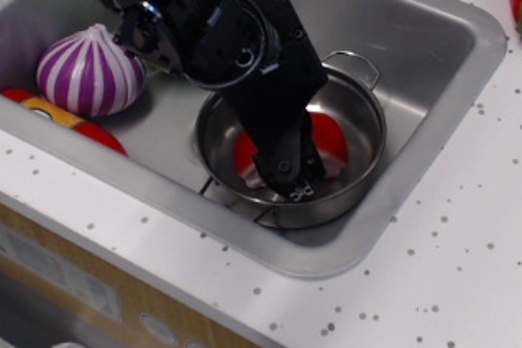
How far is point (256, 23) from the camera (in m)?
0.429
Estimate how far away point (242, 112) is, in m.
0.451
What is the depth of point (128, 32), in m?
0.398
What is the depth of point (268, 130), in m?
0.456
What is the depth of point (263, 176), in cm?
46.2
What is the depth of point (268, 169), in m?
0.462
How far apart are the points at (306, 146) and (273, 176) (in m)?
0.020
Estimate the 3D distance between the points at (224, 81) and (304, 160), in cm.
6.4
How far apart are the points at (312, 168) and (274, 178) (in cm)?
1.9
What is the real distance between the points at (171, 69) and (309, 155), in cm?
8.4
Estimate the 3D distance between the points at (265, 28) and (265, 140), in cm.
5.5
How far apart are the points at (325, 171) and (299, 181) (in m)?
0.027
